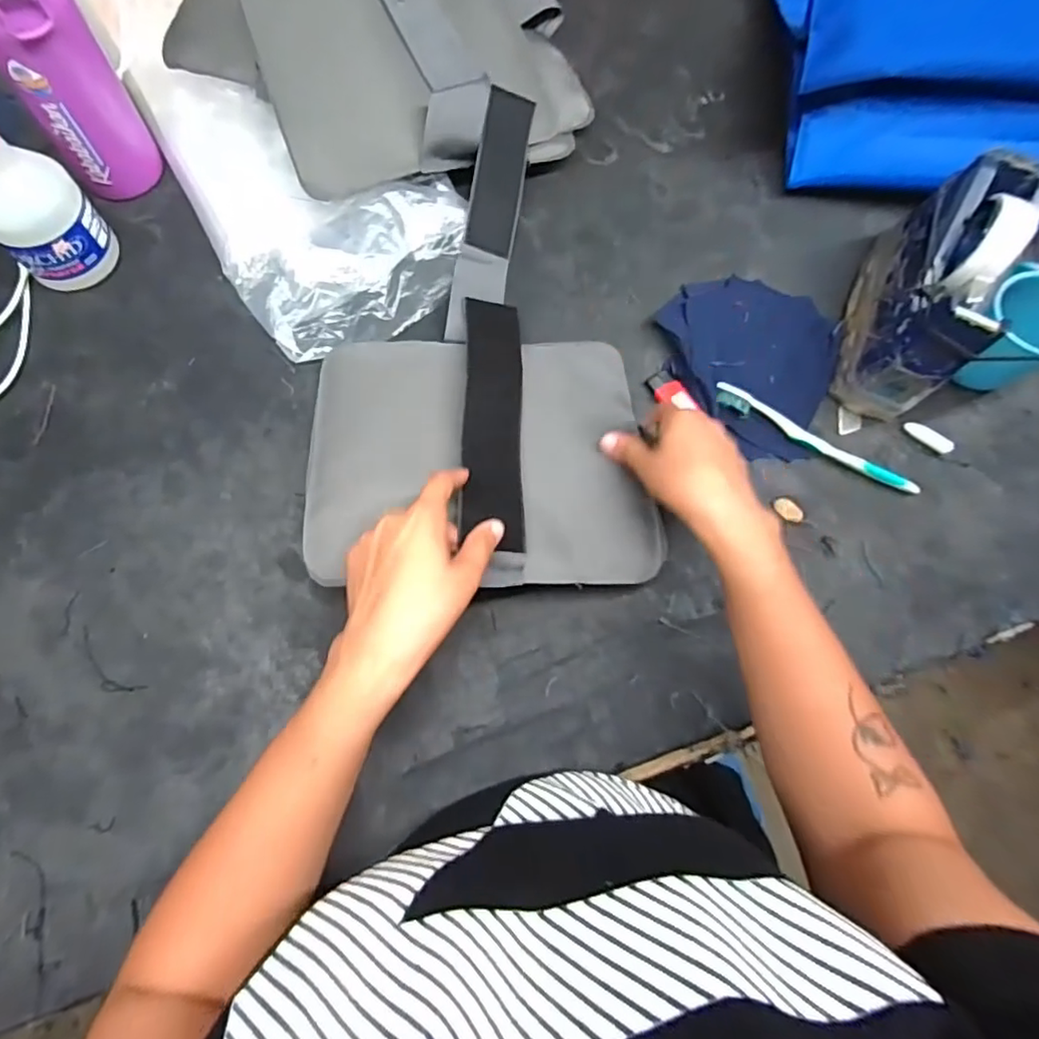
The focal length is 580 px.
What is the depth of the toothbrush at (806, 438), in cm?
49.4
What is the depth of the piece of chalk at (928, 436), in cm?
49.7
